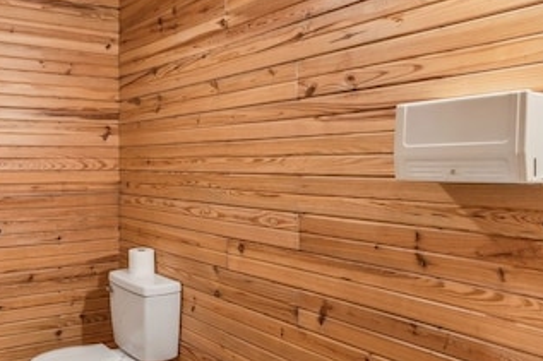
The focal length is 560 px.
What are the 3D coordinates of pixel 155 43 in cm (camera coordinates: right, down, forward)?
(-62, -74, 289)

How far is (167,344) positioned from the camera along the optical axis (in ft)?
8.85

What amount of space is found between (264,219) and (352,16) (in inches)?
33.1

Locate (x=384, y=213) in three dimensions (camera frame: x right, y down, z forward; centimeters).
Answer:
(34, 10, 185)

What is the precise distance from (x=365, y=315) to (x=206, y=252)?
35.1 inches

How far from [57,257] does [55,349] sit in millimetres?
497

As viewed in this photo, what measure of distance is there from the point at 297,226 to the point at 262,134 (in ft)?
1.31

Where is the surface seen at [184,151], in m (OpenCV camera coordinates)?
(-0.43, -0.14, 2.70)

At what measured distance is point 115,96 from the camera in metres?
3.22

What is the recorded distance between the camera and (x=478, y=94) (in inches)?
62.2

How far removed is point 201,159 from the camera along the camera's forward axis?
8.47ft

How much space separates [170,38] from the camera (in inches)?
109

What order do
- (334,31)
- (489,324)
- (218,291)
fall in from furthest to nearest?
(218,291) → (334,31) → (489,324)

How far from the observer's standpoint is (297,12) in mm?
2099

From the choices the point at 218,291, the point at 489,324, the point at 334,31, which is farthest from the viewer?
the point at 218,291

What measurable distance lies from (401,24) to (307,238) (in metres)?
0.80

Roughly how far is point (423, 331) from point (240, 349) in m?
0.90

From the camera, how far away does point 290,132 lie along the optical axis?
2.15 metres

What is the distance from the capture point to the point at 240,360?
239 centimetres

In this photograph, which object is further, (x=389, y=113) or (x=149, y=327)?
(x=149, y=327)

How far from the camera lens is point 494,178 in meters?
1.43

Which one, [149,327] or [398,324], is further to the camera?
[149,327]

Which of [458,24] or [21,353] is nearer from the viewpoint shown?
[458,24]
